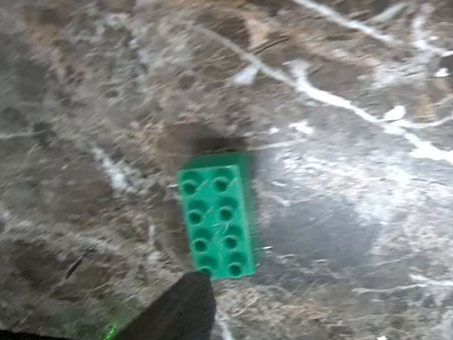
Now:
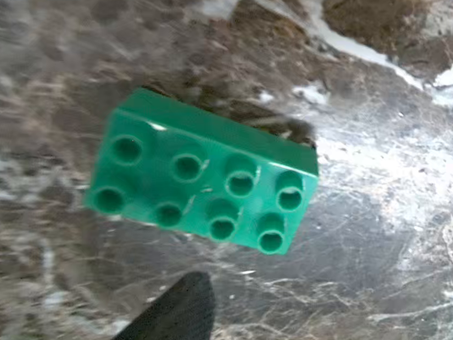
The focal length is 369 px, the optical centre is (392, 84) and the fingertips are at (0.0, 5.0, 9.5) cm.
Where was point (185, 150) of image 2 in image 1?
[220, 175]
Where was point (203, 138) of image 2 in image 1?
[232, 166]
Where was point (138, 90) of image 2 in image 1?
[201, 128]
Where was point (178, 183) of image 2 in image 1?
[216, 195]
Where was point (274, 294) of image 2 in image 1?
[285, 265]
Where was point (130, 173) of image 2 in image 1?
[190, 201]
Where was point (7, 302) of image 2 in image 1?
[129, 256]
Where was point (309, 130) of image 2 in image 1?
[302, 151]
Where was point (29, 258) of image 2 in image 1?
[141, 229]
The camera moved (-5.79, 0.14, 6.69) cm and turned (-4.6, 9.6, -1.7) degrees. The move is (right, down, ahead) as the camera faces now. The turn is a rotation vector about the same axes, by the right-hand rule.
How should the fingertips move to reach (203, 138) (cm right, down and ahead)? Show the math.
Same point in image 1: (232, 166)
Lens distortion: small
With the camera's turn undone = (232, 166) rotated by (4.6, -9.6, 1.7) degrees = (153, 135)
Parallax in x = 153 − 203 = -50 px
Pixels from centre = 153 − 392 = -239 px
Depth = (focal length × move right − pixels from centre × move ahead) / parallax = (369 × (-5.79) − (-239) × 6.69) / (-50) = (-2136.51 − (-1598.91)) / (-50) = -537.6 / (-50) = 10.8 cm
Right of the camera = (x − centre x) × depth / focal length = (203 − 392) × 10.8 / 369 = -5.5 cm
Down from the camera = (y − centre y) × depth / focal length = (138 − 84) × 10.8 / 369 = 1.6 cm
Offset = (right, down, depth) − fingertips = (-5.5, 1.6, 10.8) − (0.0, 5.0, 9.5) = (-5.5, -3.4, 1.3) cm
Would closing now pinch that exact spot? no
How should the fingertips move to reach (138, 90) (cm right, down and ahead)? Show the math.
Same point in image 1: (201, 128)
Lens distortion: small
With the camera's turn undone = (201, 128) rotated by (4.6, -9.6, 1.7) degrees = (115, 94)
Parallax in x = 115 − 138 = -23 px
Pixels from centre = 115 − 392 = -277 px
Depth = (focal length × move right − pixels from centre × move ahead) / parallax = (369 × (-5.79) − (-277) × 6.69) / (-23) = (-2136.51 − (-1853.13)) / (-23) = -283.38 / (-23) = 12.3 cm
Right of the camera = (x − centre x) × depth / focal length = (138 − 392) × 12.3 / 369 = -8.5 cm
Down from the camera = (y − centre y) × depth / focal length = (90 − 84) × 12.3 / 369 = 0.2 cm
Offset = (right, down, depth) − fingertips = (-8.5, 0.2, 12.3) − (0.0, 5.0, 9.5) = (-8.5, -4.8, 2.8) cm
Would closing now pinch that exact spot? no
